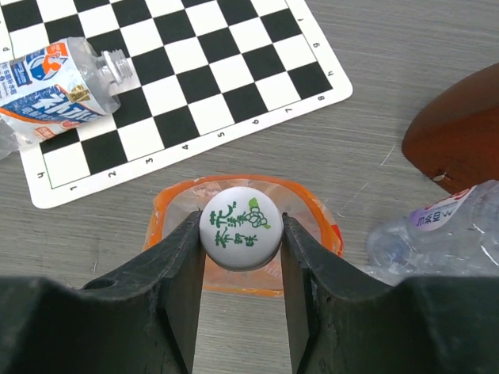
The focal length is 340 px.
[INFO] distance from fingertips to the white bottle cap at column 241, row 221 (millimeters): 20
